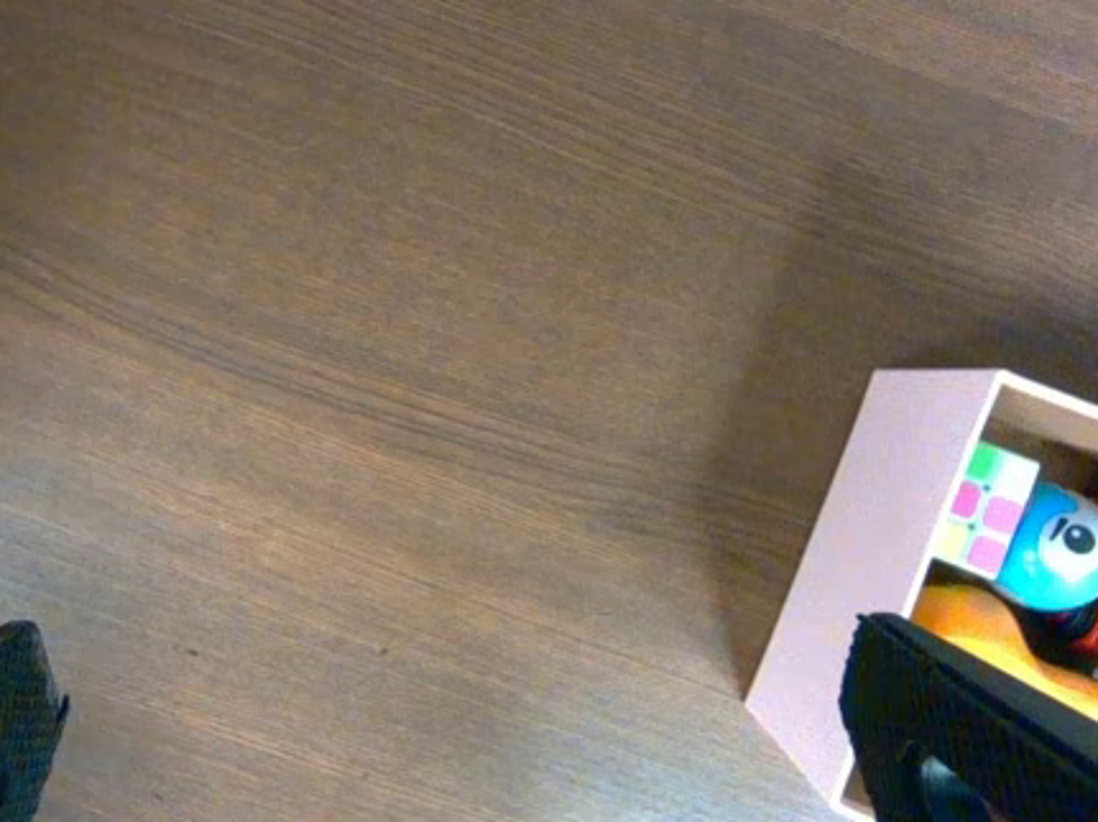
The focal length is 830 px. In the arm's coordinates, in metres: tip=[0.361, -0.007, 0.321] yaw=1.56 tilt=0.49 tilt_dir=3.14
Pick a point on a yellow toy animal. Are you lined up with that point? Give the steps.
Yellow toy animal: at (963, 613)
Where the gripper would land: (460, 454)
Offset right in the picture ≈ 0.229 m
Offset up in the picture ≈ -0.066 m
Picture right, in the arm's axes = (cos(yaw), sin(yaw)) = (cos(1.56), sin(1.56)) = (0.011, 1.000)
Picture up, in the arm's axes = (-sin(yaw), cos(yaw)) = (-1.000, 0.011)
Move = offset right * picture right + offset up * picture up = 0.229 * (0.011, 1.000) + (-0.066) * (-1.000, 0.011) = (0.069, 0.228) m
Target = tip + move = (0.361, -0.007) + (0.069, 0.228) = (0.430, 0.221) m
Distance to move = sqrt(0.069^2 + 0.228^2) = 0.238 m
Lined up (within 0.02 m)? 0.238 >= 0.02, so no
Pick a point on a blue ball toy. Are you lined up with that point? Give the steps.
Blue ball toy: at (1060, 562)
Where the gripper would land: (460, 454)
Offset right in the picture ≈ 0.270 m
Offset up in the picture ≈ -0.042 m
Picture right, in the arm's axes = (cos(yaw), sin(yaw)) = (cos(1.56), sin(1.56)) = (0.011, 1.000)
Picture up, in the arm's axes = (-sin(yaw), cos(yaw)) = (-1.000, 0.011)
Move = offset right * picture right + offset up * picture up = 0.270 * (0.011, 1.000) + (-0.042) * (-1.000, 0.011) = (0.045, 0.270) m
Target = tip + move = (0.361, -0.007) + (0.045, 0.270) = (0.406, 0.263) m
Distance to move = sqrt(0.045^2 + 0.270^2) = 0.274 m
Lined up (within 0.02 m)? 0.274 >= 0.02, so no
